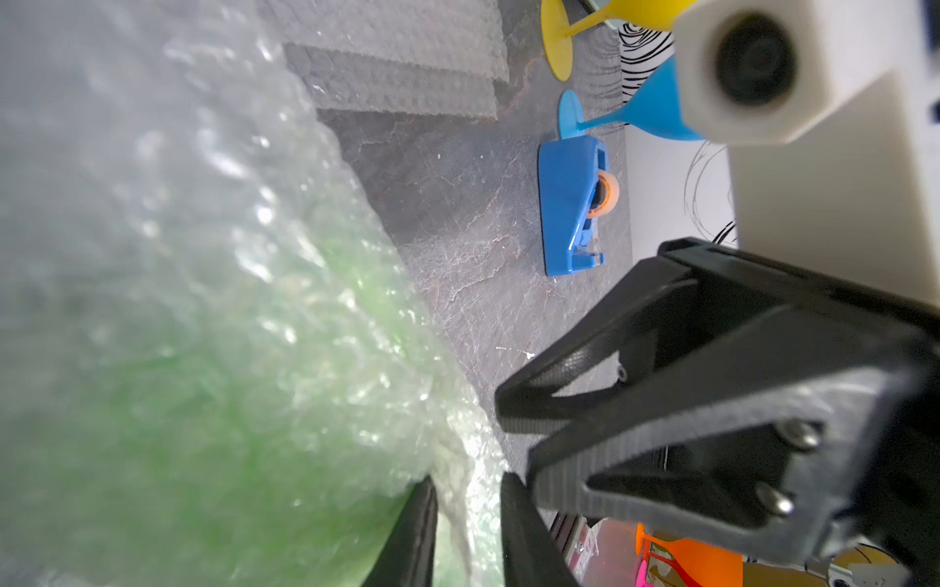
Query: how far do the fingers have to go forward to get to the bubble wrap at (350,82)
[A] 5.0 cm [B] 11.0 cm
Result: [B] 11.0 cm
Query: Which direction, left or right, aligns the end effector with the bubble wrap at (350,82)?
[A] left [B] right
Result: [A] left
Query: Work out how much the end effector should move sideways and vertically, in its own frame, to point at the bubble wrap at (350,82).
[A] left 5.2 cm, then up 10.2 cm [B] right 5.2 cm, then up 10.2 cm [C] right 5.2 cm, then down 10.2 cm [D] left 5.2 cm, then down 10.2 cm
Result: [A] left 5.2 cm, then up 10.2 cm
